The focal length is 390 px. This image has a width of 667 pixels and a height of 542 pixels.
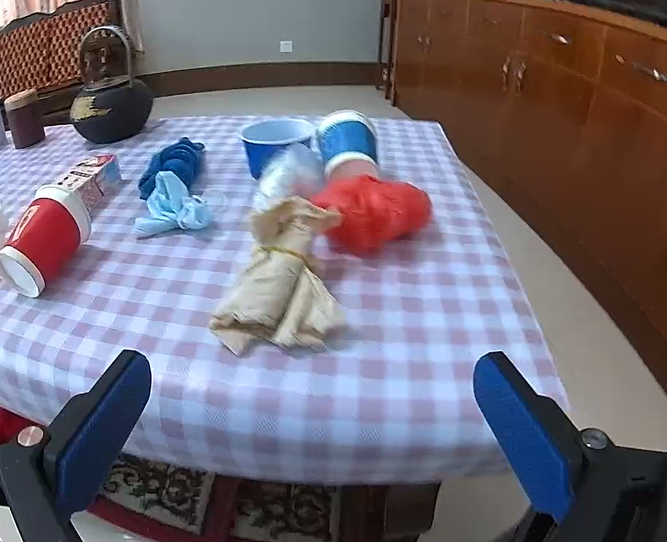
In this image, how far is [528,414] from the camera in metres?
0.078

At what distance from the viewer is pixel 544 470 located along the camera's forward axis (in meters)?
0.068

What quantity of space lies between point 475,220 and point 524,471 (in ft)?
1.035

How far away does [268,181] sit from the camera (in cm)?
32.3

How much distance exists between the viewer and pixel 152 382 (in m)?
0.210

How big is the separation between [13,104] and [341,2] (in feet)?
7.900

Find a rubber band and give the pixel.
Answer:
(288,252)

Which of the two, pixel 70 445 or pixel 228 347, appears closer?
pixel 70 445

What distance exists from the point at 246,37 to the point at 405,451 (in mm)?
2736

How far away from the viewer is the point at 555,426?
0.072 meters

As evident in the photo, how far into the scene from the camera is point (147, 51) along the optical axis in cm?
215.2

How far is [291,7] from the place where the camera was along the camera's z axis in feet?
7.090

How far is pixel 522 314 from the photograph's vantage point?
26.2cm

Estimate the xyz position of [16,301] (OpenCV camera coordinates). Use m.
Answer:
(-0.265, 0.032, 0.244)

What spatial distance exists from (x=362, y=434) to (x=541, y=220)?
1190mm

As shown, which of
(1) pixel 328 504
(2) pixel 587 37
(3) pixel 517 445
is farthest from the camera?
(2) pixel 587 37

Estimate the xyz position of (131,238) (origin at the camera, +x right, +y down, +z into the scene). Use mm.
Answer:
(-187, -28, 323)

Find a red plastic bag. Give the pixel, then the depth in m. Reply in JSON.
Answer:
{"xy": [372, 209], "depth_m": 0.288}

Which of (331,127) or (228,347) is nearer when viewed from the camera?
(228,347)
